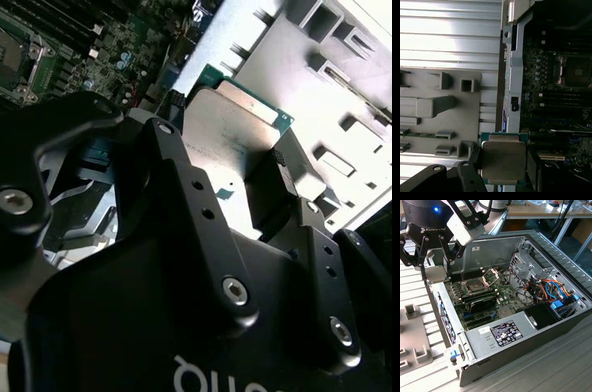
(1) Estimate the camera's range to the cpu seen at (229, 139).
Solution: 0.147 meters.
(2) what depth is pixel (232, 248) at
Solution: 0.078 meters.
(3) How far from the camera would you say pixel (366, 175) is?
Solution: 0.438 meters.
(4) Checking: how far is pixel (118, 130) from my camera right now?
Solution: 0.109 meters.
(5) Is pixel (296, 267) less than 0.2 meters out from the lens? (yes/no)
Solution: Yes.
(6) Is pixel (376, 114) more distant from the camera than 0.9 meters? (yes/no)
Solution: No.
